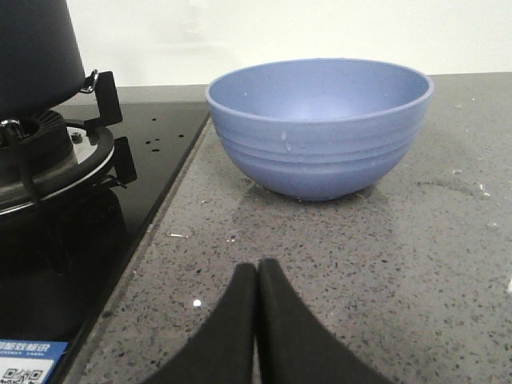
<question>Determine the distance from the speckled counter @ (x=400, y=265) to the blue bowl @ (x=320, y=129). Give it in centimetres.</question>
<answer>The distance is about 8.5 centimetres.</answer>
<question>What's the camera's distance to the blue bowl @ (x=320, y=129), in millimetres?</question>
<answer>202 millimetres, roughly.</answer>
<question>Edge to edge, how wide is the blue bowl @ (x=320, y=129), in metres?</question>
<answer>Something like 0.122 metres.</answer>
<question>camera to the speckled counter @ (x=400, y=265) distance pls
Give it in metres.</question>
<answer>Estimated at 0.212 metres.</answer>
